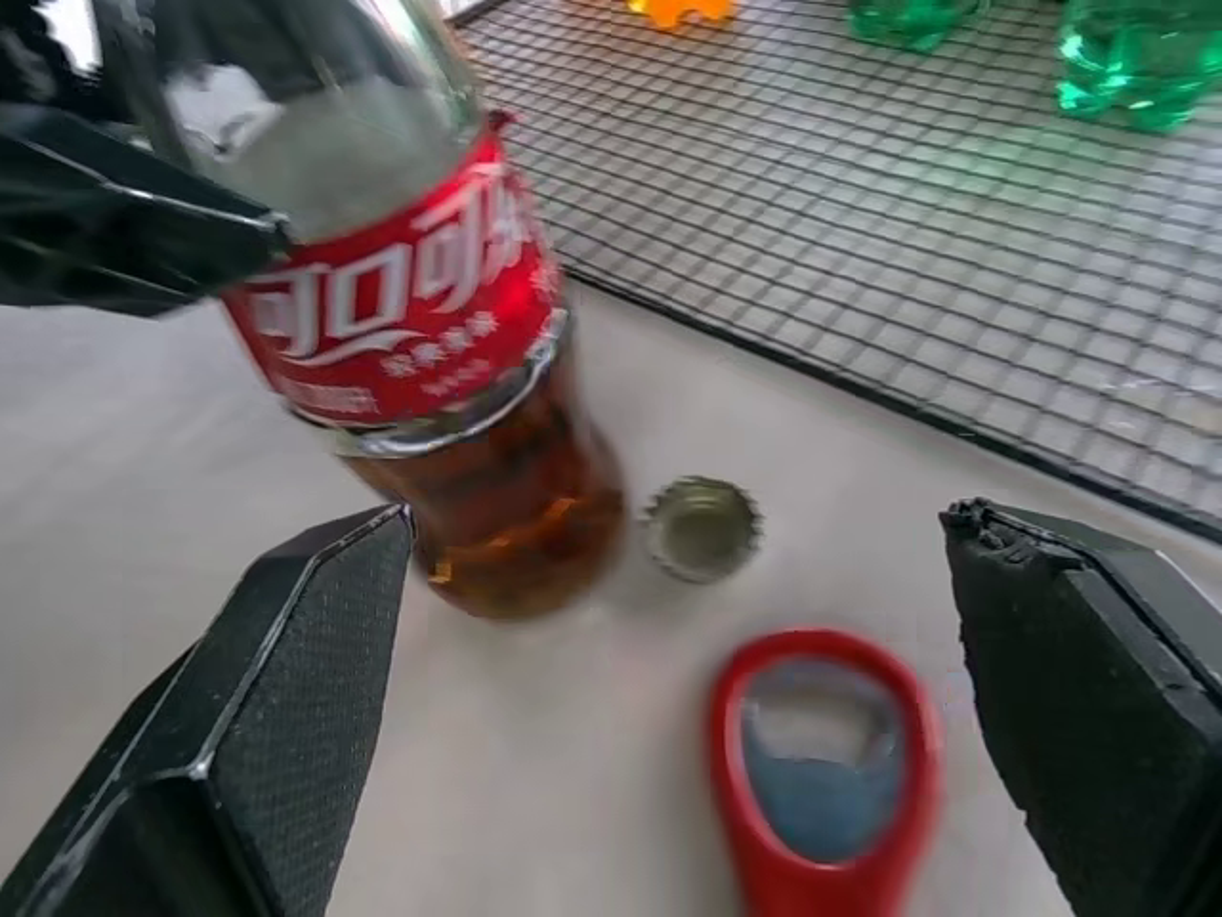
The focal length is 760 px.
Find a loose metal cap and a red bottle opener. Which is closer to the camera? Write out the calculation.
Loose metal cap: pixel (699, 526), depth ≈ 18.2 cm
Red bottle opener: pixel (823, 774), depth ≈ 14.4 cm
Comparison: 14.4 < 18.2
Closer: red bottle opener
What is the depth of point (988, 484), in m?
0.179
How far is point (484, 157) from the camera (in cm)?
11.1
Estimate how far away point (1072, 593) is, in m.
0.071
